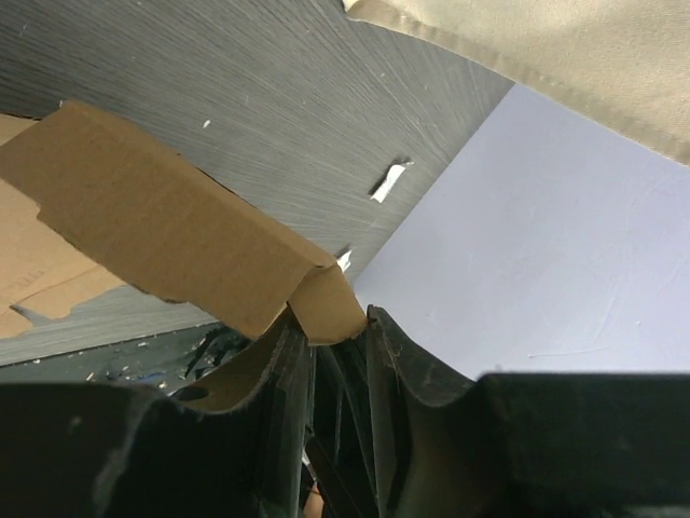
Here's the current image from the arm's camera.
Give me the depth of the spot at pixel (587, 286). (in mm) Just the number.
662
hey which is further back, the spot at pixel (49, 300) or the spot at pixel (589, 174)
spot at pixel (589, 174)
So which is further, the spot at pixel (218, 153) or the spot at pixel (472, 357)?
spot at pixel (472, 357)
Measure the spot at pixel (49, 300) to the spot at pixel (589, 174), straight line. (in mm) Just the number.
710
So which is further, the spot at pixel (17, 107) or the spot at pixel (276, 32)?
spot at pixel (276, 32)
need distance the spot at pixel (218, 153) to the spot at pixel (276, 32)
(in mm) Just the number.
81
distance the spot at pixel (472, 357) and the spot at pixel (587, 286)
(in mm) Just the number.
215
